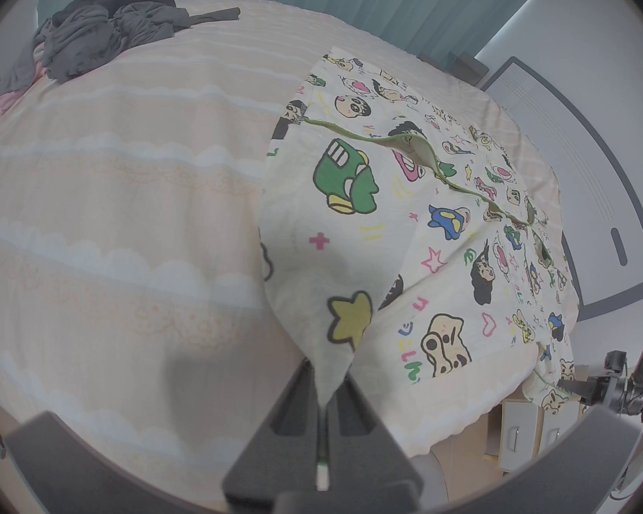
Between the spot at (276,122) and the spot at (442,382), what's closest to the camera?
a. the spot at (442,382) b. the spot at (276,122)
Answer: a
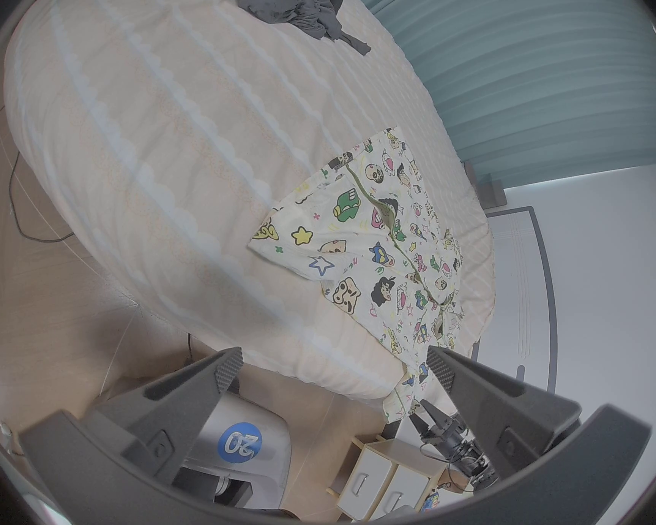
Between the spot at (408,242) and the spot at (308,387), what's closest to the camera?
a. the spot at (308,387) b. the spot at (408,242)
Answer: b
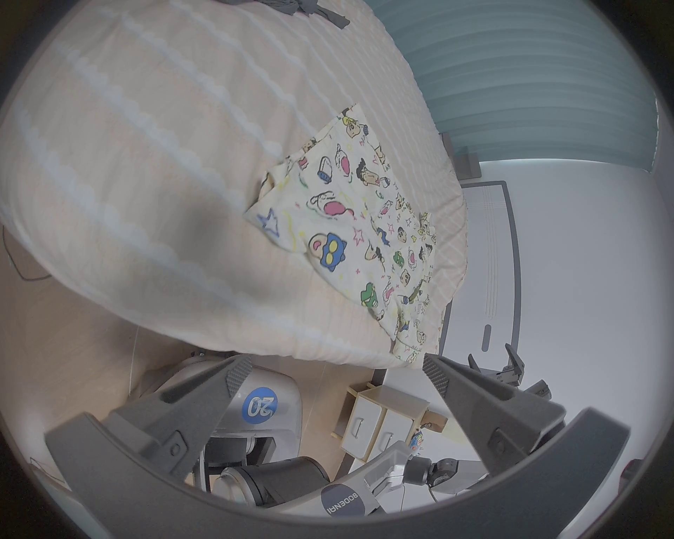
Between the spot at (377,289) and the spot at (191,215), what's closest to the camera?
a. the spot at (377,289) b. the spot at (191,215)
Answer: b
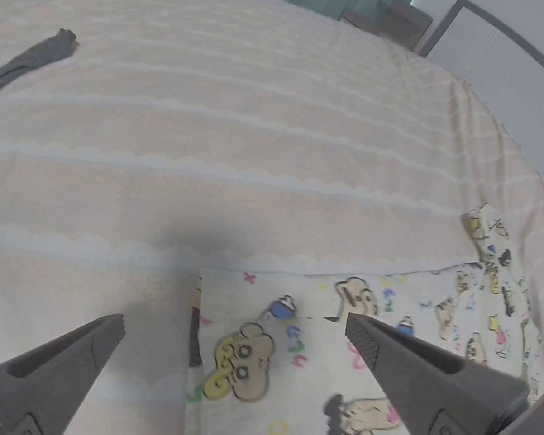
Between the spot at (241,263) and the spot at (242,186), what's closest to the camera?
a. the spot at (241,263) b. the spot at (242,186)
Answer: a
